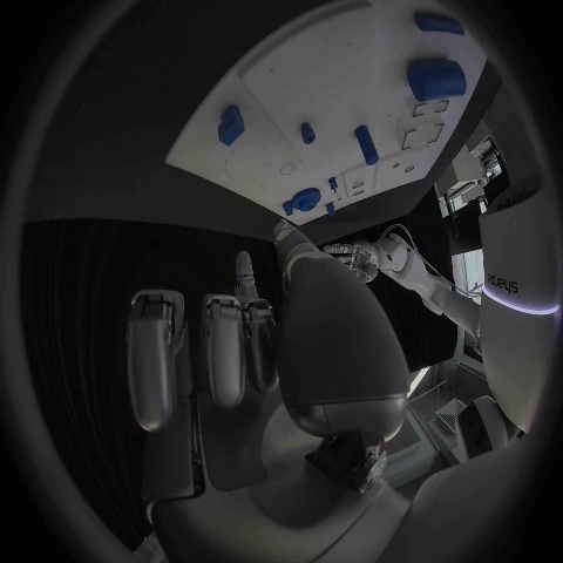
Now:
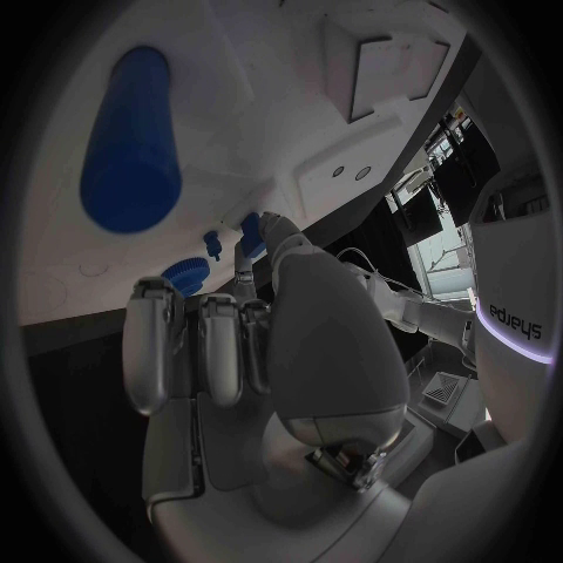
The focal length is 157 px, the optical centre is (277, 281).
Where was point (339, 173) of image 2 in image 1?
[396, 166]
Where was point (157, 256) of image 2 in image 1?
[308, 178]
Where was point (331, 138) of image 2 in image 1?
[394, 150]
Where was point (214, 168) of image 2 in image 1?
[352, 151]
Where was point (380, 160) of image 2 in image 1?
[419, 163]
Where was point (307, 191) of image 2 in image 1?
[380, 172]
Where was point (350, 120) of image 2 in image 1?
[401, 149]
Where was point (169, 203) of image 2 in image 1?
[374, 163]
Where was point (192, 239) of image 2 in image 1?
[325, 177]
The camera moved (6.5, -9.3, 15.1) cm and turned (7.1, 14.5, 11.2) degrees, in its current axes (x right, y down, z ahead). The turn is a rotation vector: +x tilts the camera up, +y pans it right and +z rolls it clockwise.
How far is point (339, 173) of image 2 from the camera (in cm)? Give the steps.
Match in image 1: (396, 166)
Lens distortion: too large to triangulate
Depth ≈ 12.9 cm
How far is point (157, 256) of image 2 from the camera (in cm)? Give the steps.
Match in image 1: (308, 178)
Lens distortion: too large to triangulate
Depth ≈ 10.9 cm
